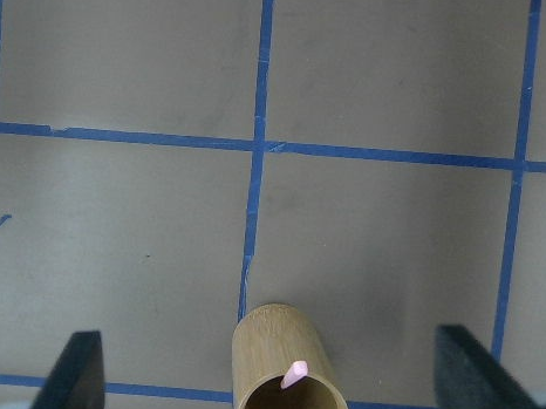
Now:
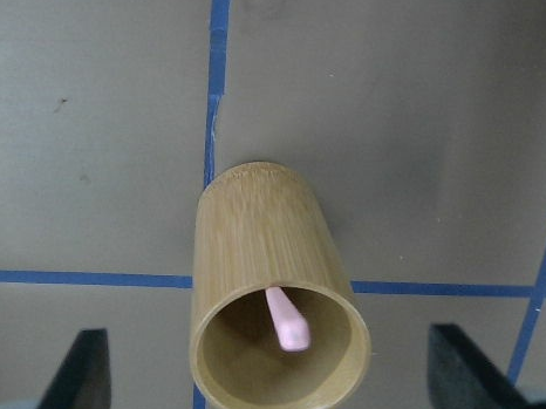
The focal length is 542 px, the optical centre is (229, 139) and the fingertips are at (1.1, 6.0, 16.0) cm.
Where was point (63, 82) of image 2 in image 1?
[148, 244]
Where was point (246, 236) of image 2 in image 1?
[270, 347]
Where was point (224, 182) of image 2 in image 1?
[253, 316]
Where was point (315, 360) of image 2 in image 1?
out of view
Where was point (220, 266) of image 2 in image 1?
[254, 364]
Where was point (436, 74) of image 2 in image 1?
[394, 247]
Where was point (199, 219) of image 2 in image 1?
[236, 341]
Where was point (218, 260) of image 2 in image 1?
[253, 362]
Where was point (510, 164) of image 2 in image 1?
[451, 311]
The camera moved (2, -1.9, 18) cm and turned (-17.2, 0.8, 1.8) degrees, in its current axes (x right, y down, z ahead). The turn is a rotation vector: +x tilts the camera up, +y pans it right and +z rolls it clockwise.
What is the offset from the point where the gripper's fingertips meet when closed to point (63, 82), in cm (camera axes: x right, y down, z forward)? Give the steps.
Same point in image 1: (148, 244)
Lens distortion: small
With the camera's turn undone = (148, 244) rotated by (17.2, -0.8, -1.8) degrees = (142, 82)
Disparity in x = 142 − 63 = 79 px
Pixels from centre = 142 − 229 = -87 px
Depth = (focal length × move right − pixels from centre × move ahead) / disparity = (542 × 2 − (-87) × 18) / 79 = (1084 − (-1566)) / 79 = 2650 / 79 = 33.5 cm
Right of the camera = (x − centre x) × depth / focal length = (63 − 229) × 33.5 / 542 = -10.3 cm
Down from the camera = (y − centre y) × depth / focal length = (82 − 139) × 33.5 / 542 = -3.5 cm
Offset = (right, down, depth) − fingertips = (-10.3, -3.5, 33.5) − (1.1, 6.0, 16.0) = (-11.4, -9.5, 17.5) cm
Would the fingertips close on that exact spot? no
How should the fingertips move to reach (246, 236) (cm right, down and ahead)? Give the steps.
Same point in image 1: (270, 347)
Lens distortion: small
With the camera's turn undone = (270, 347) rotated by (17.2, -0.8, -1.8) degrees = (264, 174)
Disparity in y = 174 − 236 = -62 px
Pixels from centre = 174 − 139 = 35 px
Depth = (focal length × move down − pixels from centre × move ahead) / disparity = (542 × (-1.9) − 35 × 18) / (-62) = (-1029.8 − 630) / (-62) = -1659.8 / (-62) = 26.8 cm
Right of the camera = (x − centre x) × depth / focal length = (246 − 229) × 26.8 / 542 = 0.8 cm
Down from the camera = (y − centre y) × depth / focal length = (236 − 139) × 26.8 / 542 = 4.8 cm
Offset = (right, down, depth) − fingertips = (0.8, 4.8, 26.8) − (1.1, 6.0, 16.0) = (-0.3, -1.2, 10.8) cm
Would the fingertips close on that exact spot? no
